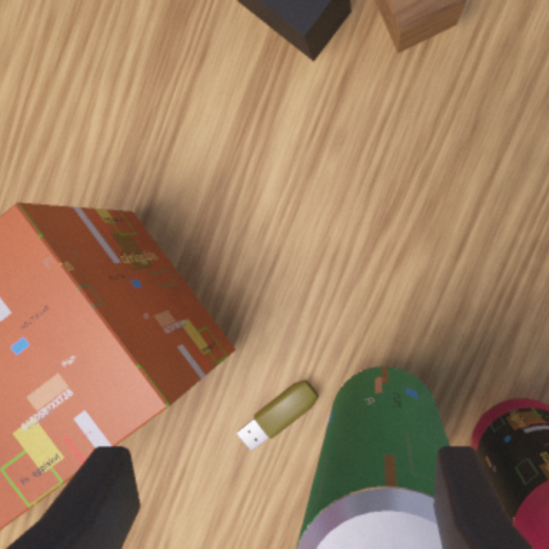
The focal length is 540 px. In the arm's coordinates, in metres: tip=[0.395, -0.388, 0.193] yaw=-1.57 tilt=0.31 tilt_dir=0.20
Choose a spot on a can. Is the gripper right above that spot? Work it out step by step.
Can: at (376, 466)
Where the gripper would land: (339, 330)
Offset right in the picture ≈ 0.019 m
Offset up in the picture ≈ -0.017 m
Picture right, in the arm's axes = (cos(yaw), sin(yaw)) = (cos(-1.57), sin(-1.57)) = (0.001, -1.000)
Picture up, in the arm's axes = (-sin(yaw), cos(yaw)) = (1.000, 0.001)
Move = offset right × picture right + offset up × picture up = 0.019 × (0.001, -1.000) + (-0.017) × (1.000, 0.001) = (-0.017, -0.019) m
Goal = tip + move = (0.395, -0.388) + (-0.017, -0.019) = (0.378, -0.407) m
Distance to move = √((-0.017)² + (-0.019)²) = 0.025 m
Lined up (within 0.02 m)? 0.025 ≥ 0.02, so no
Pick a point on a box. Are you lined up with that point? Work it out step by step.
Box: at (67, 349)
Where the gripper would land: (339, 330)
Offset right in the picture ≈ -0.088 m
Offset up in the picture ≈ 0.009 m, after correcting for the viewing angle (in raw pixels, the point is below the landing spot)
Picture right, in the arm's axes = (cos(yaw), sin(yaw)) = (cos(-1.57), sin(-1.57)) = (0.001, -1.000)
Picture up, in the arm's axes = (-sin(yaw), cos(yaw)) = (1.000, 0.001)
Move = offset right × picture right + offset up × picture up = -0.088 × (0.001, -1.000) + 0.009 × (1.000, 0.001) = (0.009, 0.088) m
Goal = tip + move = (0.395, -0.388) + (0.009, 0.088) = (0.404, -0.300) m
Distance to move = √(0.009² + 0.088²) = 0.088 m
Lined up (within 0.02 m)? 0.088 ≥ 0.02, so no
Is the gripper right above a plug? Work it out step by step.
Plug: at (279, 413)
Where the gripper would land: (339, 330)
Offset right in the picture ≈ -0.030 m
Offset up in the picture ≈ -0.040 m
Picture right, in the arm's axes = (cos(yaw), sin(yaw)) = (cos(-1.57), sin(-1.57)) = (0.001, -1.000)
Picture up, in the arm's axes = (-sin(yaw), cos(yaw)) = (1.000, 0.001)
Move = offset right × picture right + offset up × picture up = -0.030 × (0.001, -1.000) + (-0.040) × (1.000, 0.001) = (-0.040, 0.030) m
Goal = tip + move = (0.395, -0.388) + (-0.040, 0.030) = (0.355, -0.358) m
Distance to move = √((-0.040)² + 0.030²) = 0.050 m
Lined up (within 0.02 m)? 0.050 ≥ 0.02, so no
